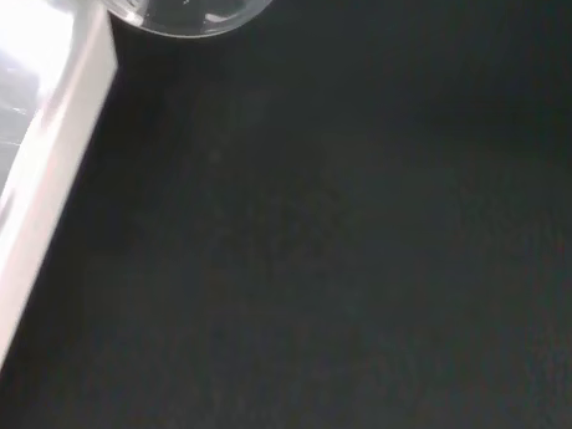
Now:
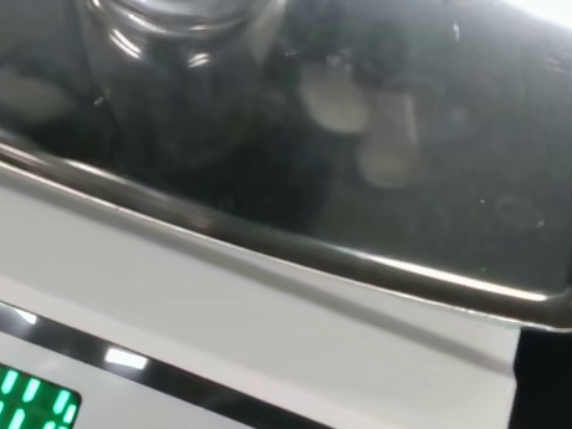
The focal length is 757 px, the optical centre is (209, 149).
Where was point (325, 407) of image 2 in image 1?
out of view
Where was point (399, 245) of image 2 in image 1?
out of view
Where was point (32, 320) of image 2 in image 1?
out of view
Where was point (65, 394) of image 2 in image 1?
out of view
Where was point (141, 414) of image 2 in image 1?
out of view
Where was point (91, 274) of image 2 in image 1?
out of view
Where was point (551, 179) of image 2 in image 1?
out of view
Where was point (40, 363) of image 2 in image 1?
out of view
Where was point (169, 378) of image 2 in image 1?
out of view
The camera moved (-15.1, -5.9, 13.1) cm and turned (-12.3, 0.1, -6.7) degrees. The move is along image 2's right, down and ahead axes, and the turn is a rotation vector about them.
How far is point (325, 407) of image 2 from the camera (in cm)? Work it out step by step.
Same point in image 1: out of view, so can't triangulate
Depth by eye: about 15.3 cm
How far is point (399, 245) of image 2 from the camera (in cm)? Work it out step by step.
Same point in image 1: out of view, so can't triangulate
Depth by eye: about 14.5 cm
